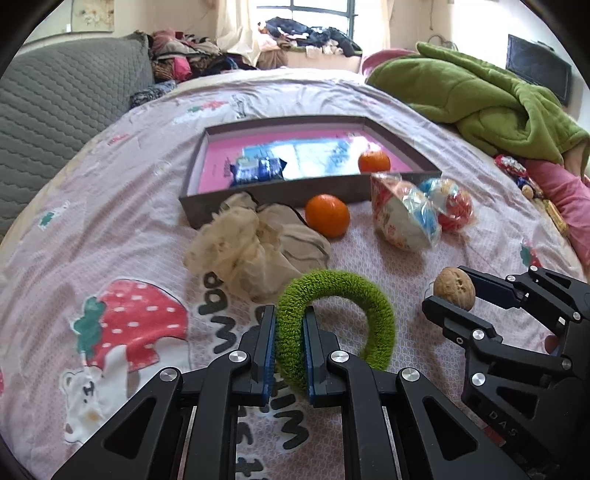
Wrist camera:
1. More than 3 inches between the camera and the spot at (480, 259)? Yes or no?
Yes
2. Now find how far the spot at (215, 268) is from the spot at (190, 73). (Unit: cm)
187.0 centimeters or so.
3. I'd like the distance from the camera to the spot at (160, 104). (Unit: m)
Close to 0.594 meters.
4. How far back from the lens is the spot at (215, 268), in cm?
Roughly 12.9 centimeters.
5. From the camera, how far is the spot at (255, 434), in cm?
Its depth is about 9.5 centimeters.
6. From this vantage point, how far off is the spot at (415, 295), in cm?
I'd estimate 15.2 centimeters.
